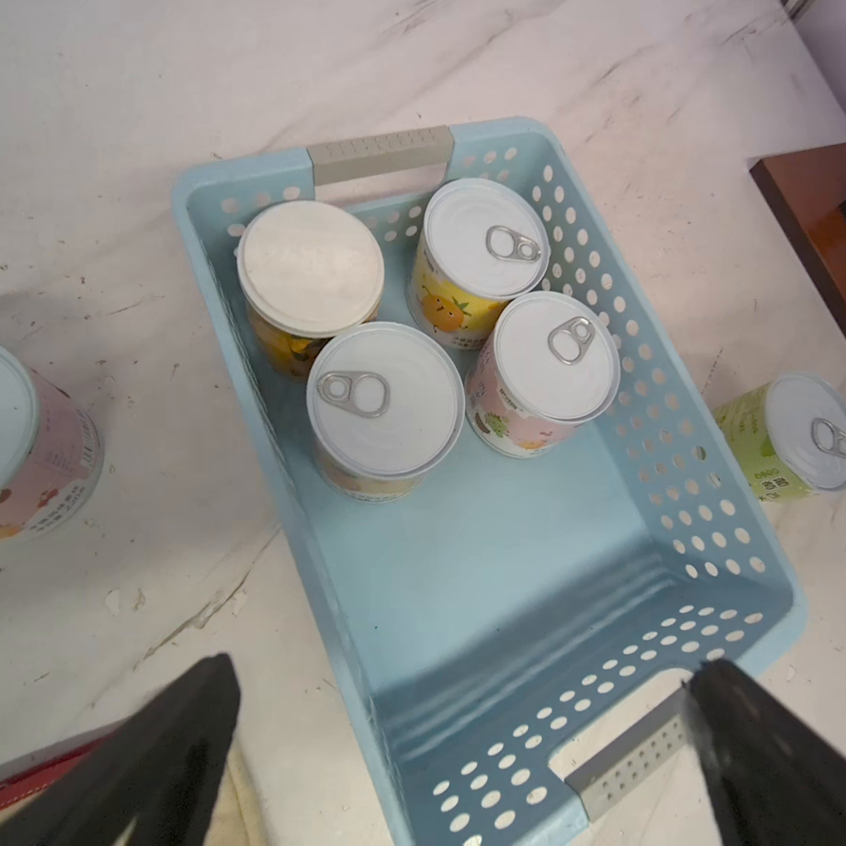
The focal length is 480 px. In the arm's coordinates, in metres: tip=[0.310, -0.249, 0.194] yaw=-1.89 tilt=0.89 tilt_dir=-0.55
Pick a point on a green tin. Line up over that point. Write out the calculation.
Green tin: pixel (793, 431)
Where the gripper would land: (382, 650)
Error right in the picture ≈ 0.241 m
Error up in the picture ≈ 0.114 m
Picture right, in the arm's axes = (cos(yaw), sin(yaw)) = (cos(-1.89), sin(-1.89)) = (-0.314, -0.949)
Picture up, in the arm's axes = (-sin(yaw), cos(yaw)) = (0.949, -0.314)
Move = error right · picture right + error up · picture up = 0.241 · (-0.314, -0.949) + 0.114 · (0.949, -0.314) = (0.033, -0.265) m
Goal = tip + move = (0.310, -0.249) + (0.033, -0.265) = (0.343, -0.514) m
Distance to move = √(0.033² + (-0.265)²) = 0.267 m
Already lined up (within 0.02 m)? 0.267 ≥ 0.02, so no
